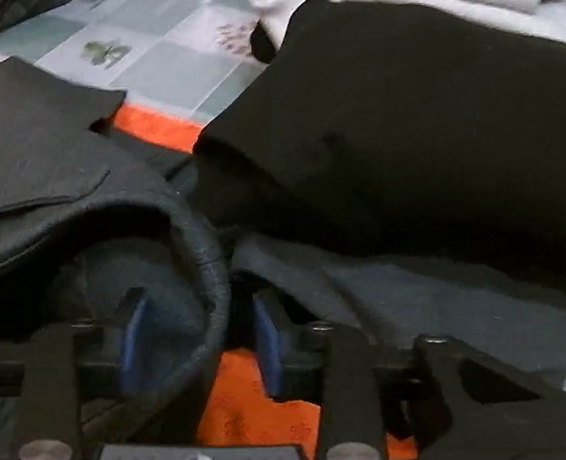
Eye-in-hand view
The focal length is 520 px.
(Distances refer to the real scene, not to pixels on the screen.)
The point at (332, 365) and the point at (28, 441) are 0.049 meters apart.
Looking through the camera, the point at (28, 441) is about 0.056 meters away.
The distance between the lens and the point at (537, 258) is 0.206 meters.
Along the camera's viewing axis, the point at (357, 421) is 0.069 meters out.
